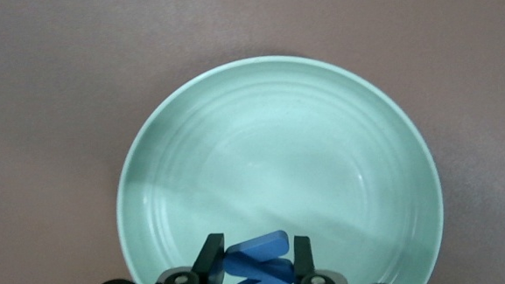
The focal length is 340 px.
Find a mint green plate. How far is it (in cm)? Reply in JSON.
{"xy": [271, 143], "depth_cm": 22.3}
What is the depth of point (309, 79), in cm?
20.8
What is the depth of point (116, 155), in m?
0.233
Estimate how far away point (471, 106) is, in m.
0.220
